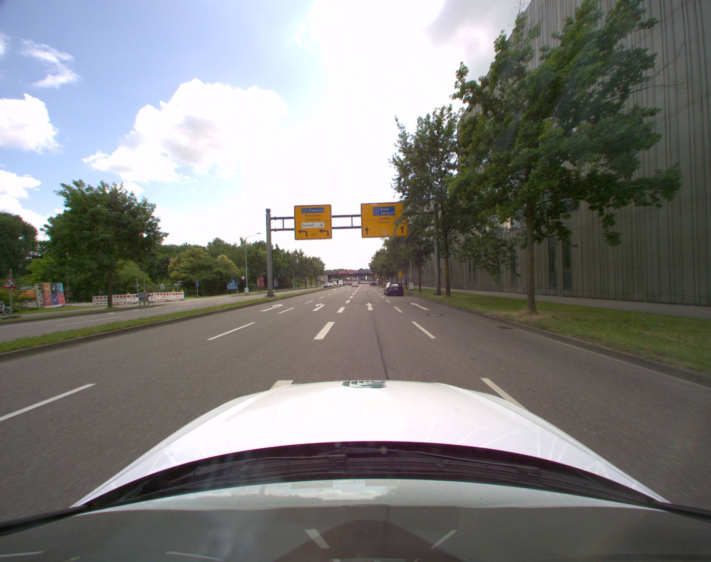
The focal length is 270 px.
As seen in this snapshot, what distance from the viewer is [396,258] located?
136ft

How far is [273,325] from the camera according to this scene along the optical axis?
9398 millimetres

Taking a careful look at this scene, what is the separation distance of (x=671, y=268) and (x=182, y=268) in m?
56.4

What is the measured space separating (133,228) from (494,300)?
86.6ft

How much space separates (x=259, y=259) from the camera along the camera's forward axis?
48457 mm

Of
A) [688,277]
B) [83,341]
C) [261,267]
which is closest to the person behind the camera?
[83,341]

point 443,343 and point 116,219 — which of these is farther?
point 116,219

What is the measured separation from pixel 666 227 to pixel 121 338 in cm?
2063

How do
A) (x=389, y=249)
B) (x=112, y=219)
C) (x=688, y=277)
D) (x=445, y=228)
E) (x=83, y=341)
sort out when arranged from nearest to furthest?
(x=83, y=341), (x=688, y=277), (x=445, y=228), (x=112, y=219), (x=389, y=249)

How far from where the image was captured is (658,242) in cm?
1176

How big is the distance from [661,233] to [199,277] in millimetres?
53869

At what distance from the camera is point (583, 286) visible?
1584 cm

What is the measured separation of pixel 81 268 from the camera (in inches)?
725

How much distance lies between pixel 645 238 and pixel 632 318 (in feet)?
22.5

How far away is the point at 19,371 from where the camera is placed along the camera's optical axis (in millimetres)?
4695

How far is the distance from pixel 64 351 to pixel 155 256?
21627 mm

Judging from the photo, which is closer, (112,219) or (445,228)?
(445,228)

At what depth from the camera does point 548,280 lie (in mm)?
18962

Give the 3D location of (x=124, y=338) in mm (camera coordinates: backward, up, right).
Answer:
(-7467, -1637, -6608)

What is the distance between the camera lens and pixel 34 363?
5.22 meters

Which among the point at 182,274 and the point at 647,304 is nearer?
the point at 647,304

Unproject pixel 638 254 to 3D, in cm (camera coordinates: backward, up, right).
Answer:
(-1267, 116, 1323)

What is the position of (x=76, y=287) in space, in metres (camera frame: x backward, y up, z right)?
(-41.97, -1.26, -44.82)
